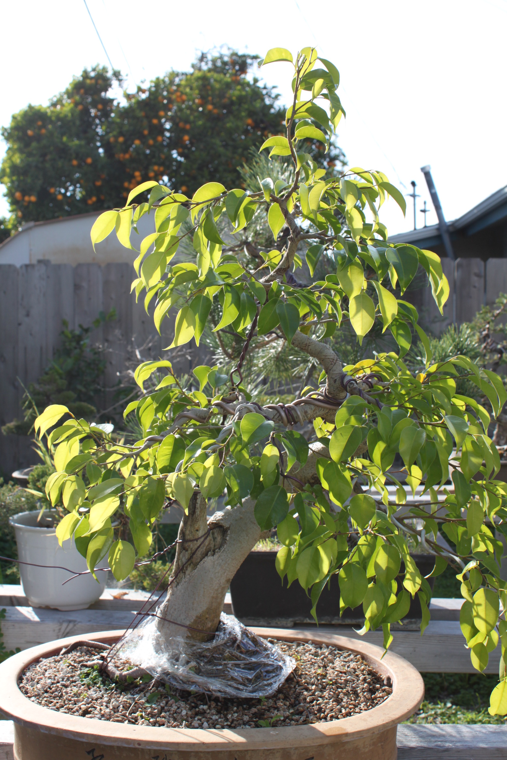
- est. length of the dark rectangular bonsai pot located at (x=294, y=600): 1.2 ft.
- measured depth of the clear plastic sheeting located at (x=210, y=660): 3.5 ft.
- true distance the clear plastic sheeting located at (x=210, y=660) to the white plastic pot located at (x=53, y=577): 1.8 ft.
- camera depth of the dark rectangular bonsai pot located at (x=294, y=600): 5.0 ft.
